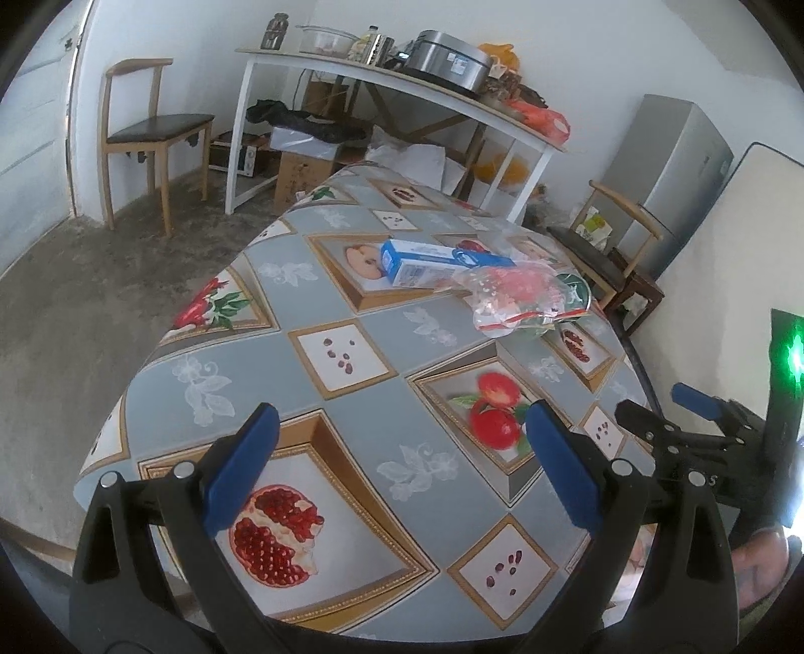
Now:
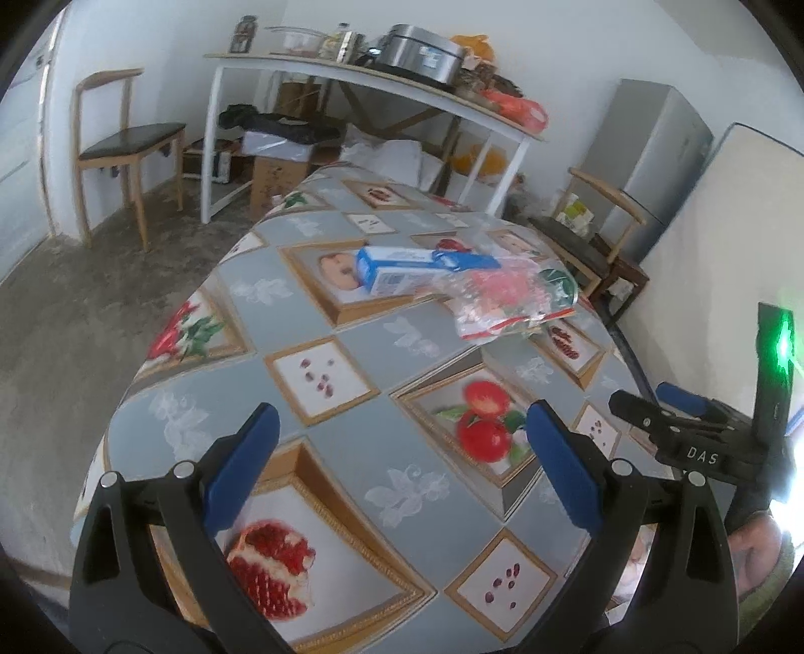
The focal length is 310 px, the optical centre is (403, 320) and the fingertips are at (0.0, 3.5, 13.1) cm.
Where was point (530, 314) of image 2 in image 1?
[544, 310]
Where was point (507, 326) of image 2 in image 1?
[522, 320]
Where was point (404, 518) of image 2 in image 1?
[414, 494]
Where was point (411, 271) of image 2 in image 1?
[432, 265]
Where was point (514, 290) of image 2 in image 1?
[530, 287]
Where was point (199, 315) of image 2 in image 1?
[227, 290]
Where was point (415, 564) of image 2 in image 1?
[420, 541]
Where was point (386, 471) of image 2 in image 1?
[398, 447]
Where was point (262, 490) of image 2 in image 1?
[277, 456]
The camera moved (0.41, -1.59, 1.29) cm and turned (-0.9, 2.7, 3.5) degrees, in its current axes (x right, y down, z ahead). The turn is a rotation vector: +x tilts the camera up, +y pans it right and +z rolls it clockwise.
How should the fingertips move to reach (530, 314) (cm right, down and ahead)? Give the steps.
In image 1: (544, 310)
Lens distortion: too large to triangulate
Depth ≈ 26.7 cm
Right of the camera ≈ 11.6 cm
Down from the camera ≈ -0.5 cm
From the fingertips = (right, down, depth) - fingertips = (11.6, -0.5, 26.7) - (0.0, 3.5, 13.1) = (11.6, -4.0, 13.6) cm
Between the fingers? no
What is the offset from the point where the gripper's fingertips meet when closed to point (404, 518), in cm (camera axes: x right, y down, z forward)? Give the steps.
In image 1: (414, 494)
Lens distortion: too large to triangulate
Depth ≈ 16.7 cm
Right of the camera ≈ 0.1 cm
Down from the camera ≈ 12.5 cm
From the fingertips = (right, down, depth) - fingertips = (0.1, 12.5, 16.7) - (0.0, 3.5, 13.1) = (0.1, 9.0, 3.6) cm
Between the fingers? no
